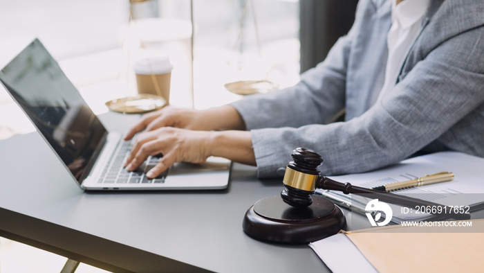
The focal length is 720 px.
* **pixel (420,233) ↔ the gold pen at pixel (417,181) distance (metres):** 0.13
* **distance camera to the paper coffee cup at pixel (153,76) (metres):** 1.46
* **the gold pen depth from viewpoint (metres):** 1.06
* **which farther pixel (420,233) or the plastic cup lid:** plastic cup lid
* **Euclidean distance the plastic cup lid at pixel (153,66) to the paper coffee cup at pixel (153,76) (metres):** 0.03
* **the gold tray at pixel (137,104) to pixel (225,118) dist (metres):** 0.18
